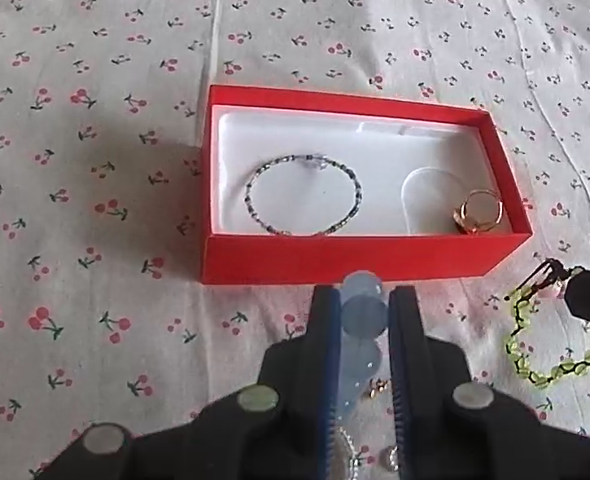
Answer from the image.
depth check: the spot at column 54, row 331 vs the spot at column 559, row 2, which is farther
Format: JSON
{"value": "spot at column 559, row 2"}
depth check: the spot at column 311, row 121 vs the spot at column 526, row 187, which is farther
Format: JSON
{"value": "spot at column 526, row 187"}
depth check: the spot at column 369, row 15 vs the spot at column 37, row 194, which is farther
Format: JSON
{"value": "spot at column 369, row 15"}
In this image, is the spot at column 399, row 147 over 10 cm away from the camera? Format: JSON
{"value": true}
